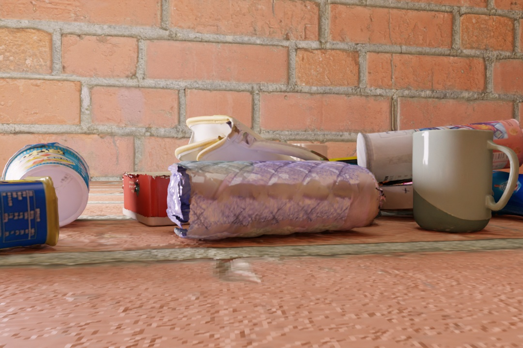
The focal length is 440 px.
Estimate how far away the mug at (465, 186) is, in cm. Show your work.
Opposite edges: (412, 180), (517, 180)
Actual size ≈ 11.3 cm
Apparent size = 517 - 412 = 105 px
Depth = focal length * actual size / apparent size = 440 * 11.3 / 105 = 47.4 cm
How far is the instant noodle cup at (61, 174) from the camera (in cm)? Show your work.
Opposite edges: (14, 153), (84, 209)
Actual size ≈ 10.4 cm
Apparent size = sqrt((84 - 14)^2 + (209 - 153)^2) = 90 px
Depth = focal length * actual size / apparent size = 440 * 10.4 / 90 = 50.8 cm
